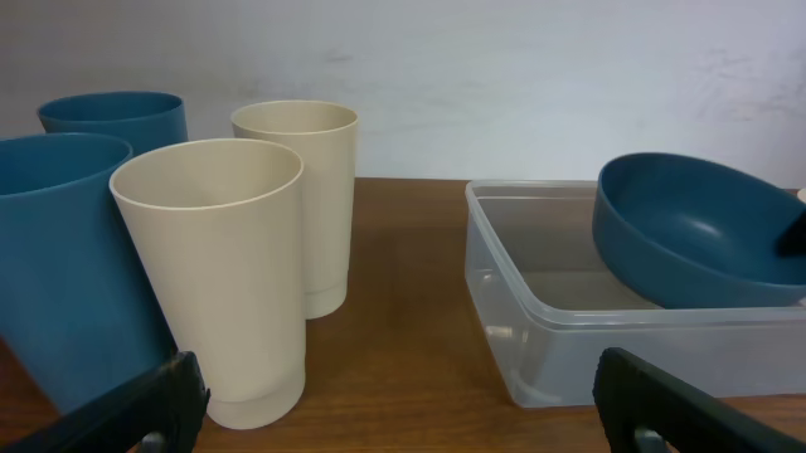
Question: Does the ray from the fingers go within 5cm of the container at pixel [561, 312]?
Answer: no

Question: Fingertips to the blue bowl at pixel [693, 219]: how far in centimetres? No need to be exact.
Answer: 38cm

Question: camera to the container at pixel [561, 312] distance pls
Answer in centimetres. No need to be exact.
Answer: 23cm

